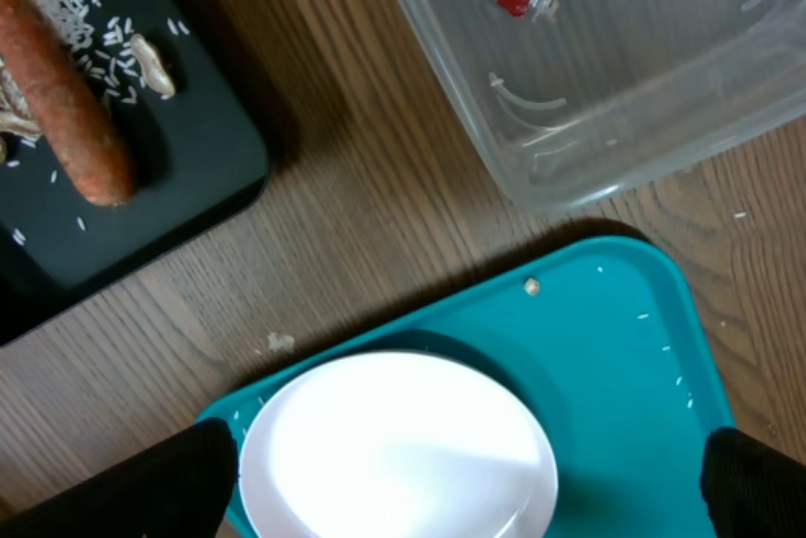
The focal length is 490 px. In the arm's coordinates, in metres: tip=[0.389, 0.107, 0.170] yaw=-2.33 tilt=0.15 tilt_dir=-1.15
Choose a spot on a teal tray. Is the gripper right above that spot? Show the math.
Teal tray: pixel (592, 346)
Spot straight below the gripper: (453, 233)
Error right in the picture: about 0.080 m
Error up in the picture: about -0.067 m
Picture right, in the arm's axes = (cos(yaw), sin(yaw)) = (cos(-2.33), sin(-2.33)) = (-0.688, -0.725)
Picture up, in the arm's axes = (-sin(yaw), cos(yaw)) = (0.725, -0.688)
Move = error right * picture right + error up * picture up = 0.080 * (-0.688, -0.725) + (-0.067) * (0.725, -0.688) = (-0.104, -0.012) m
Goal = tip + move = (0.389, 0.107) + (-0.104, -0.012) = (0.285, 0.095) m
Distance to move = sqrt((-0.104)^2 + (-0.012)^2) = 0.105 m
Lined up (within 0.02 m)? 0.105 >= 0.02, so no
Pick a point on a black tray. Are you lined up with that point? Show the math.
Black tray: pixel (192, 136)
Spot straight below the gripper: (453, 233)
Error right in the picture: about -0.128 m
Error up in the picture: about 0.049 m
Picture right, in the arm's axes = (cos(yaw), sin(yaw)) = (cos(-2.33), sin(-2.33)) = (-0.688, -0.725)
Picture up, in the arm's axes = (-sin(yaw), cos(yaw)) = (0.725, -0.688)
Move = error right * picture right + error up * picture up = -0.128 * (-0.688, -0.725) + 0.049 * (0.725, -0.688) = (0.124, 0.059) m
Goal = tip + move = (0.389, 0.107) + (0.124, 0.059) = (0.513, 0.166) m
Distance to move = sqrt(0.124^2 + 0.059^2) = 0.137 m
Lined up (within 0.02 m)? 0.137 >= 0.02, so no
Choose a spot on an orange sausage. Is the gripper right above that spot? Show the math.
Orange sausage: pixel (92, 151)
Spot straight below the gripper: (453, 233)
Error right in the picture: about -0.162 m
Error up in the picture: about 0.044 m
Picture right, in the arm's axes = (cos(yaw), sin(yaw)) = (cos(-2.33), sin(-2.33)) = (-0.688, -0.725)
Picture up, in the arm's axes = (-sin(yaw), cos(yaw)) = (0.725, -0.688)
Move = error right * picture right + error up * picture up = -0.162 * (-0.688, -0.725) + 0.044 * (0.725, -0.688) = (0.143, 0.087) m
Goal = tip + move = (0.389, 0.107) + (0.143, 0.087) = (0.532, 0.194) m
Distance to move = sqrt(0.143^2 + 0.087^2) = 0.167 m
Lined up (within 0.02 m)? 0.167 >= 0.02, so no
